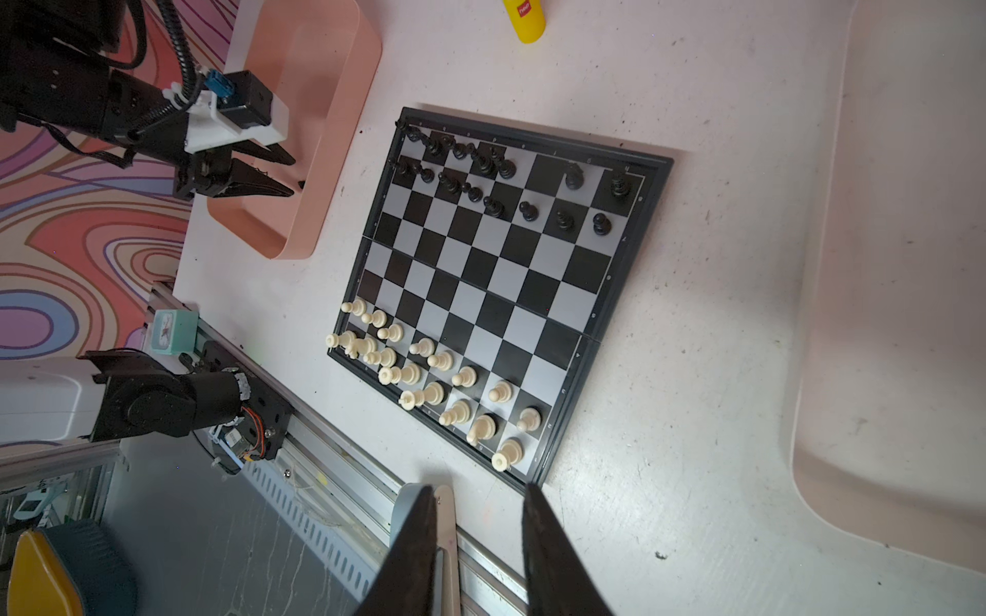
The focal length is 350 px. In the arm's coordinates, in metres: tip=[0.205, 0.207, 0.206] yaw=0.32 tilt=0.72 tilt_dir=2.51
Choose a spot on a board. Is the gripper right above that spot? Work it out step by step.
Board: at (505, 287)
Where the gripper would land: (587, 400)
Error right in the image ≈ -0.057 m
Error up in the image ≈ 0.084 m
Image right, in the arm's axes = (cos(yaw), sin(yaw)) = (cos(0.32), sin(0.32)) = (0.949, 0.315)
Image up, in the arm's axes = (-sin(yaw), cos(yaw)) = (-0.315, 0.949)
Move = error right * image right + error up * image up = -0.057 * (0.949, 0.315) + 0.084 * (-0.315, 0.949) = (-0.081, 0.062) m
Target = tip + move = (0.205, 0.207) + (-0.081, 0.062) = (0.124, 0.269) m
Distance to move = sqrt((-0.081)^2 + 0.062^2) = 0.102 m
Lined up (within 0.02 m)? 0.102 >= 0.02, so no
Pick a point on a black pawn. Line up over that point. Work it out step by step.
Black pawn: at (601, 223)
Where the gripper would land: (587, 400)
Error right in the image ≈ 0.020 m
Error up in the image ≈ 0.118 m
Image right, in the arm's axes = (cos(yaw), sin(yaw)) = (cos(0.32), sin(0.32)) = (0.949, 0.315)
Image up, in the arm's axes = (-sin(yaw), cos(yaw)) = (-0.315, 0.949)
Move = error right * image right + error up * image up = 0.020 * (0.949, 0.315) + 0.118 * (-0.315, 0.949) = (-0.018, 0.118) m
Target = tip + move = (0.205, 0.207) + (-0.018, 0.118) = (0.187, 0.325) m
Distance to move = sqrt((-0.018)^2 + 0.118^2) = 0.119 m
Already lined up (within 0.02 m)? 0.119 >= 0.02, so no
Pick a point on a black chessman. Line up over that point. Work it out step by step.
Black chessman: at (573, 172)
Where the gripper would land: (587, 400)
Error right in the image ≈ 0.002 m
Error up in the image ≈ 0.158 m
Image right, in the arm's axes = (cos(yaw), sin(yaw)) = (cos(0.32), sin(0.32)) = (0.949, 0.315)
Image up, in the arm's axes = (-sin(yaw), cos(yaw)) = (-0.315, 0.949)
Move = error right * image right + error up * image up = 0.002 * (0.949, 0.315) + 0.158 * (-0.315, 0.949) = (-0.048, 0.151) m
Target = tip + move = (0.205, 0.207) + (-0.048, 0.151) = (0.157, 0.358) m
Distance to move = sqrt((-0.048)^2 + 0.151^2) = 0.158 m
Already lined up (within 0.02 m)? 0.158 >= 0.02, so no
